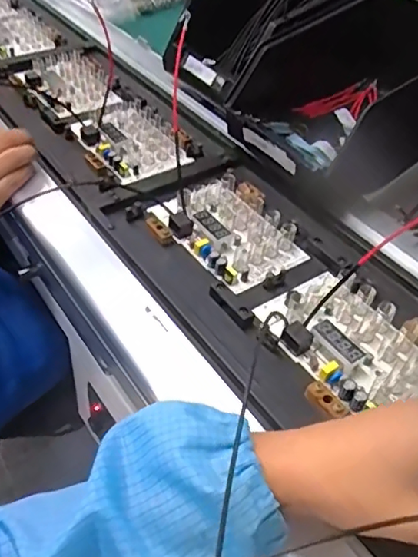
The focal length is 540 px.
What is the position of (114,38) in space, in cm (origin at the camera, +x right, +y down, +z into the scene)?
(-15.0, -38.2, 84.1)

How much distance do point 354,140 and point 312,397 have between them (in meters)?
0.315

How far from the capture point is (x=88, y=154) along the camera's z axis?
1.878ft

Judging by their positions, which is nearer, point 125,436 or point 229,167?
point 125,436

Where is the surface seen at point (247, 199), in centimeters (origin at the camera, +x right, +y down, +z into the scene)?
(3.7, -7.7, 52.3)

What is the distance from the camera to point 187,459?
0.279 m

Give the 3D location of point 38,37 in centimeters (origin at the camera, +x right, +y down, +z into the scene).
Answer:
(-25.2, -35.6, 77.6)

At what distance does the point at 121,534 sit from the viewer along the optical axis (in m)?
0.266

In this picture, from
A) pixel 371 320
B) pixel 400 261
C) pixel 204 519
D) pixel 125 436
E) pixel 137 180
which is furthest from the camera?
pixel 137 180

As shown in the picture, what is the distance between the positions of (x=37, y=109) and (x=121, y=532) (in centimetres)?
52.9

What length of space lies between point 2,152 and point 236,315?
27.7 centimetres

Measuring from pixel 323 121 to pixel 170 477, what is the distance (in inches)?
18.92

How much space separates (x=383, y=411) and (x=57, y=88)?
56.4 cm

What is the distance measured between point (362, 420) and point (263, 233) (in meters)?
0.235

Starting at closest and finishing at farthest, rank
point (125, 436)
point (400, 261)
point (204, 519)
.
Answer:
point (204, 519)
point (125, 436)
point (400, 261)

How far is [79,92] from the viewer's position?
67.8 centimetres

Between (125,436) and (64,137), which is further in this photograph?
(64,137)

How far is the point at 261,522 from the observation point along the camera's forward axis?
268 mm

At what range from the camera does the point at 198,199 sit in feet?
1.765

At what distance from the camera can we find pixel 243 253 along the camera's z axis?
484 mm

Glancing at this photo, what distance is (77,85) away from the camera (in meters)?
0.683

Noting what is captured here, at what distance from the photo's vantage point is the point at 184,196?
516 millimetres

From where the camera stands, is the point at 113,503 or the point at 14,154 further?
the point at 14,154
